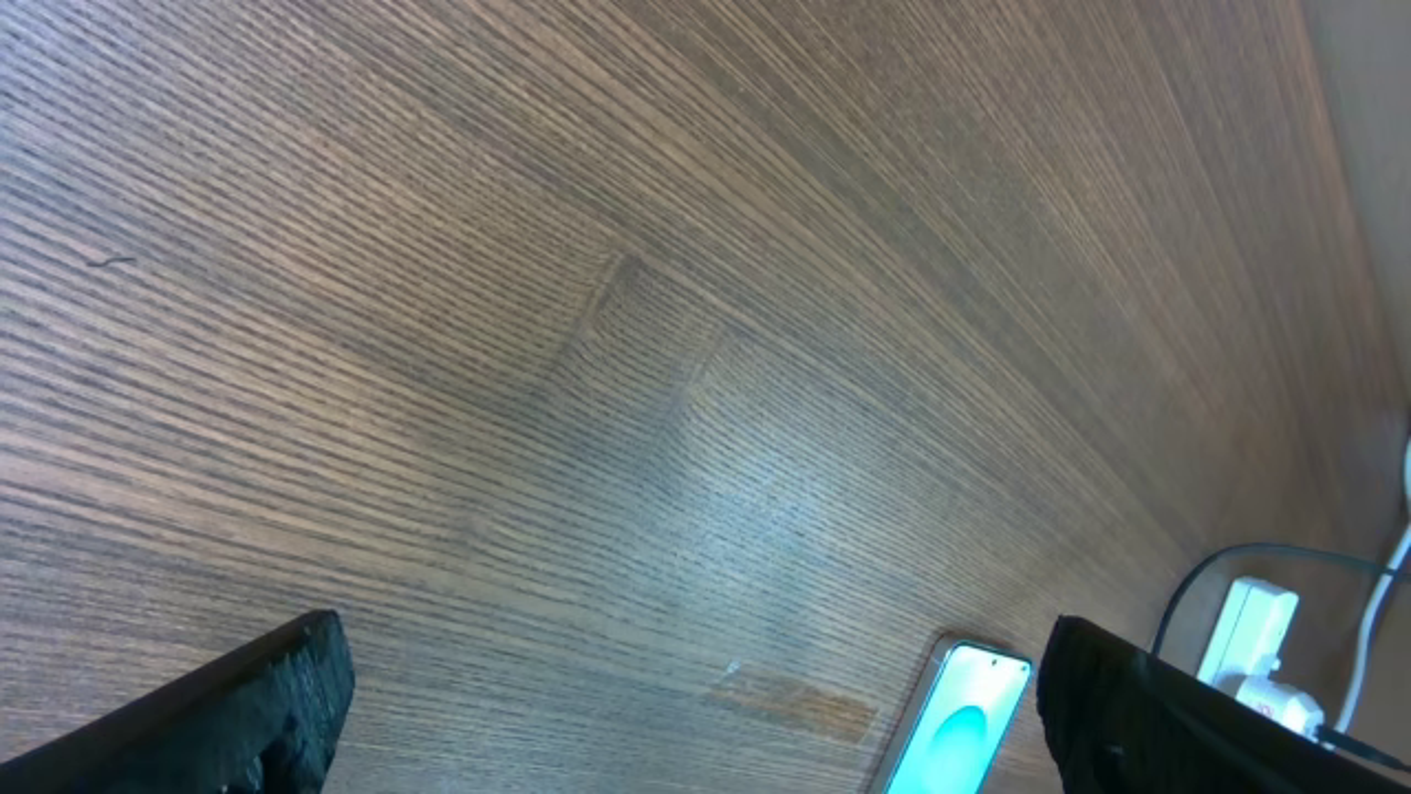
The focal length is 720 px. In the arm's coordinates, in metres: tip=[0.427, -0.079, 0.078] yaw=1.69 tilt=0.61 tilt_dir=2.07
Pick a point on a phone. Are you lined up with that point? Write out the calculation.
Phone: at (942, 748)
Going straight down, the gripper lands at: (492, 459)
Error right in the picture ~ 0.175 m
Error up in the picture ~ -0.158 m
Picture right, in the arm's axes = (cos(yaw), sin(yaw)) = (cos(1.69), sin(1.69)) = (-0.119, 0.993)
Picture up, in the arm's axes = (-sin(yaw), cos(yaw)) = (-0.993, -0.119)
Move = error right * picture right + error up * picture up = 0.175 * (-0.119, 0.993) + (-0.158) * (-0.993, -0.119) = (0.136, 0.193) m
New position = tip + move = (0.427, -0.079) + (0.136, 0.193) = (0.563, 0.114) m
Distance to move = sqrt(0.136**2 + 0.193**2) = 0.236 m
Lined up (within 0.02 m)? 0.236 >= 0.02, so no
